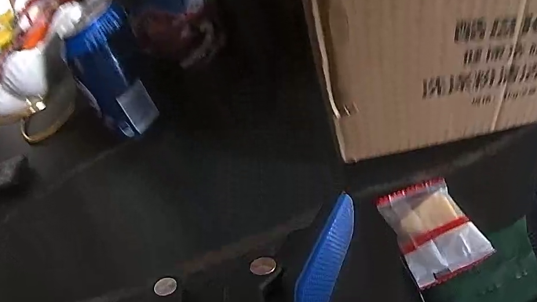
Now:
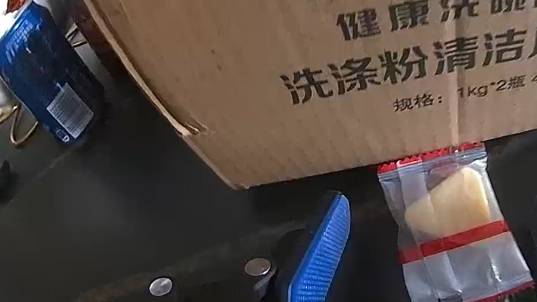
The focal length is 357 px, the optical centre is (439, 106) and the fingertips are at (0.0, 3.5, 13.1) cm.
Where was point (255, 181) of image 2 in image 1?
[365, 154]
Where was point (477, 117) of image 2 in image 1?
[508, 112]
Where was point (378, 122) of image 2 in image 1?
[459, 112]
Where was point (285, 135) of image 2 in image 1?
[405, 119]
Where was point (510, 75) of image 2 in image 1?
[530, 87]
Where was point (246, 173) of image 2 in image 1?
[363, 148]
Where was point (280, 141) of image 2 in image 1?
[399, 124]
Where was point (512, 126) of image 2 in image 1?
[524, 118]
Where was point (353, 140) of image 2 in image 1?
[440, 124]
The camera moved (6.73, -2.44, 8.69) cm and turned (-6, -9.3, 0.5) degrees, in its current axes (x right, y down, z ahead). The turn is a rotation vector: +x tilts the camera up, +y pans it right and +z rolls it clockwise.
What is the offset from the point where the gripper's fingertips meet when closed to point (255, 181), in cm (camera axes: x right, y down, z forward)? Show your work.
In image 1: (365, 154)
Lens distortion: too large to triangulate
Depth ≈ 13.5 cm
Right of the camera ≈ -7.9 cm
Down from the camera ≈ 3.2 cm
Offset = (right, down, depth) - fingertips = (-7.9, 3.2, 13.5) - (0.0, 3.5, 13.1) = (-7.9, -0.3, 0.4) cm
Between the fingers? no
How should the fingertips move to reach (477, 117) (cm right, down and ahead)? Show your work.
In image 1: (508, 112)
Lens distortion: small
Without the rotation = (508, 112) rotated by (6, 9.3, -0.5) degrees = (571, 73)
Shift in x = 571 - 477 = 94 px
Pixels from centre = 571 - 439 = 132 px
Depth = (focal length * move right - pixels from centre * move ahead) / shift = (357 * 6.73 - 132 * 8.69) / 94 = (2402.61 - 1147.08) / 94 = 1255.53 / 94 = 13.4 cm
Right of the camera = (x - centre x) * depth / focal length = (477 - 439) * 13.4 / 357 = 1.4 cm
Down from the camera = (y - centre y) * depth / focal length = (117 - 106) * 13.4 / 357 = 0.4 cm
Offset = (right, down, depth) - fingertips = (1.4, 0.4, 13.4) - (0.0, 3.5, 13.1) = (1.4, -3.1, 0.3) cm
Between the fingers? no
